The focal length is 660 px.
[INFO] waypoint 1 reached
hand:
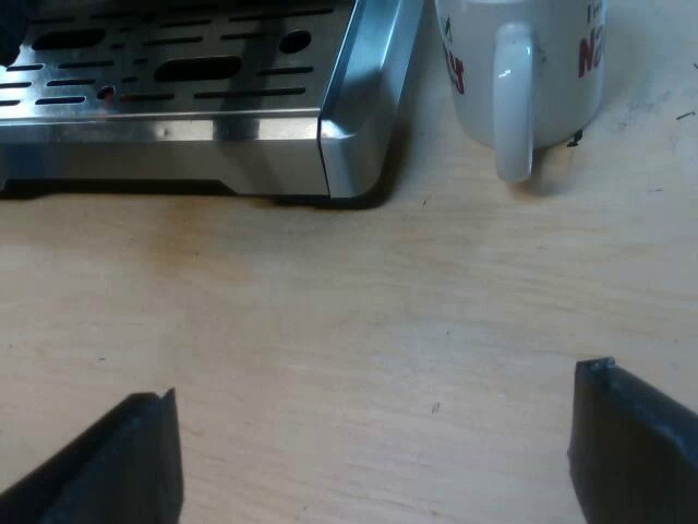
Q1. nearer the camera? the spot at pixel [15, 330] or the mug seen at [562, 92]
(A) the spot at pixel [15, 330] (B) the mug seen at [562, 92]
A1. B

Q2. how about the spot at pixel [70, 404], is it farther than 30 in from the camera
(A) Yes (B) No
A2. B

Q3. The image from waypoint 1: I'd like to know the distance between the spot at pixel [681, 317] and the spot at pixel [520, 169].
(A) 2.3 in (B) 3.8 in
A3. B

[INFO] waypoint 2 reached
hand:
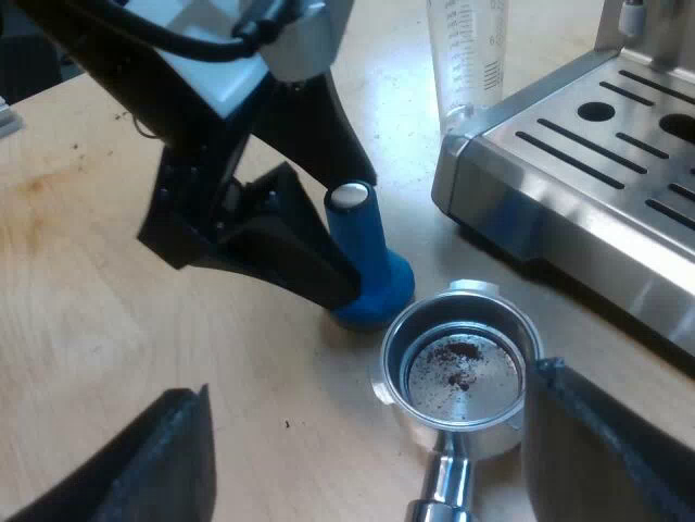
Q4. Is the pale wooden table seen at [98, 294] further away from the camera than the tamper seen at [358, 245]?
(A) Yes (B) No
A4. A

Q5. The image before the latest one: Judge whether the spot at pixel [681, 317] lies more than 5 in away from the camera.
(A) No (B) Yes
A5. B

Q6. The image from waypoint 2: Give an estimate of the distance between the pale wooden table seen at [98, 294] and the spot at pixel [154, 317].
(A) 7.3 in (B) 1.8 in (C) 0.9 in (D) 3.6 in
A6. B

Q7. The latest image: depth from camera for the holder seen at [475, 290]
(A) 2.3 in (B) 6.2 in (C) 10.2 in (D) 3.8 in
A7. C

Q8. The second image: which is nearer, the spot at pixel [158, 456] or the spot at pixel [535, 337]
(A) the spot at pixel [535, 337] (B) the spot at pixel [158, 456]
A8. B

